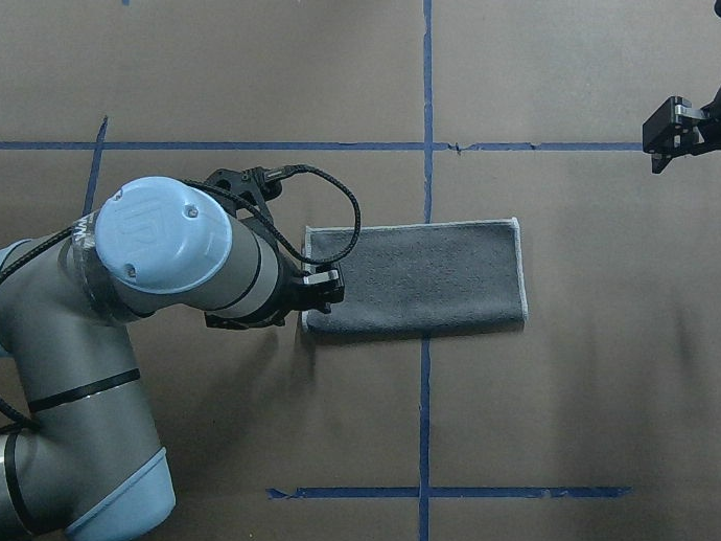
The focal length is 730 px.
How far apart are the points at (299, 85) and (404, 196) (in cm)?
20.7
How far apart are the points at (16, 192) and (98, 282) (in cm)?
47.6
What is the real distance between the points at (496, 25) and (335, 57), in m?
0.22
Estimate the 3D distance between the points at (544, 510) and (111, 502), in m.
0.43
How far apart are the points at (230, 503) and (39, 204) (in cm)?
41.9
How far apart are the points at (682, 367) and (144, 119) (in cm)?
70.1
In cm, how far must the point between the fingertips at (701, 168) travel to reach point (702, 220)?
15.9
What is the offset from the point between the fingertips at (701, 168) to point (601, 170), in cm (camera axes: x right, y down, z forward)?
-6.3, -1.4, 16.8
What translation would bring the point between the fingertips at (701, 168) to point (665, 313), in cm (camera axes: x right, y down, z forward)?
-0.5, 15.4, 10.4
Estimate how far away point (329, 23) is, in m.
0.96
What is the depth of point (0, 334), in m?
0.50
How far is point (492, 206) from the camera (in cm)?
87.0
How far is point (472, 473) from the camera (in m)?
0.76
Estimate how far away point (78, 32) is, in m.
0.95
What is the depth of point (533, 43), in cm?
95.0
